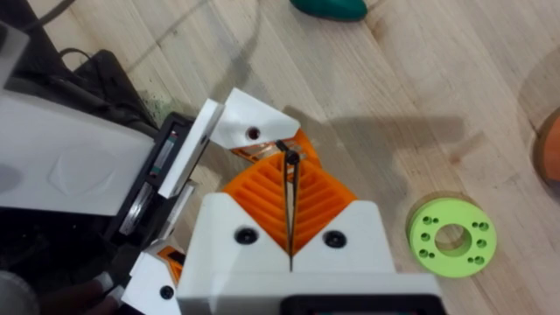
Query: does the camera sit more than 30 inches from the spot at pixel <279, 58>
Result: no
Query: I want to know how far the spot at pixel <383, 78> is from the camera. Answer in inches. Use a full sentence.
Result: Seen from the camera, the spot at pixel <383, 78> lies at a depth of 14.4 inches.
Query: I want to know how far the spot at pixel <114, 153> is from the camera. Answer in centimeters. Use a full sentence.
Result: The camera is separated from the spot at pixel <114, 153> by 18.5 centimeters.
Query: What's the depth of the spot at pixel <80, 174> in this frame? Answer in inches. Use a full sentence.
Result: Relative to the camera, the spot at pixel <80, 174> sits at a depth of 6.8 inches.
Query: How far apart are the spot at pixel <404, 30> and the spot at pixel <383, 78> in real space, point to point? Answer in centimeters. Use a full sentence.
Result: A straight line from the spot at pixel <404, 30> to the spot at pixel <383, 78> would be 5.7 centimeters long.
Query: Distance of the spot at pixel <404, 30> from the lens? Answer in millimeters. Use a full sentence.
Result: The distance from the camera to the spot at pixel <404, 30> is 359 millimeters.
